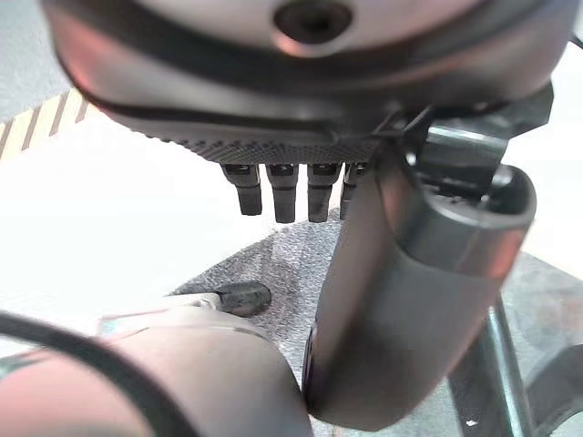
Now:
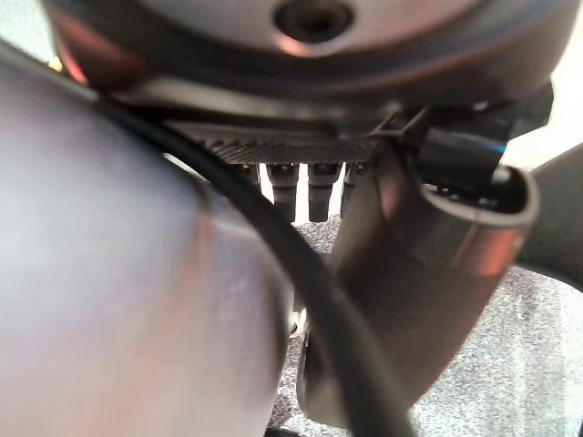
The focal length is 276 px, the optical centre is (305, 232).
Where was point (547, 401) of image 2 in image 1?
hidden
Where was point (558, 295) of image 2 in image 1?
hidden
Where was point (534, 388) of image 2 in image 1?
hidden
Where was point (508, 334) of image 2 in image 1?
hidden
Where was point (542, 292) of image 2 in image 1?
hidden
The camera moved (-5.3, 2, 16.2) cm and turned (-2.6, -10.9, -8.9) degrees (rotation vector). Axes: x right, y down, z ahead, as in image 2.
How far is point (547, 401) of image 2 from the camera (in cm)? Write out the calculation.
Same point in image 1: hidden, so can't triangulate
Depth by eye ≈ 53.4 cm
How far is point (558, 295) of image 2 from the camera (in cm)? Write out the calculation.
Same point in image 1: hidden, so can't triangulate
Depth by eye ≈ 57.1 cm
